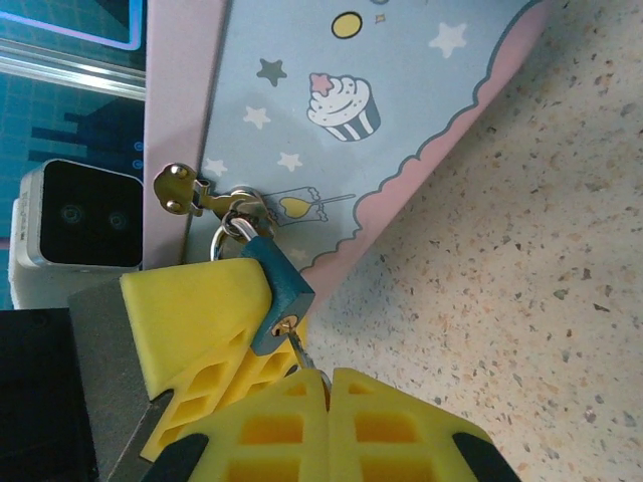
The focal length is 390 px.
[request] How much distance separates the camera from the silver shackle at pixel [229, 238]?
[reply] Maybe 0.127 metres.
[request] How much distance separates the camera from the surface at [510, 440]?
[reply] Maybe 0.131 metres.
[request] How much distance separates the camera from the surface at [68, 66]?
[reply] Maybe 0.701 metres.
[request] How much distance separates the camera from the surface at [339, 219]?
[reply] Maybe 0.118 metres.
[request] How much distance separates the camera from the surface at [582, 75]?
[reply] Maybe 0.118 metres.
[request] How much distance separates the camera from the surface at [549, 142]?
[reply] Maybe 0.126 metres.
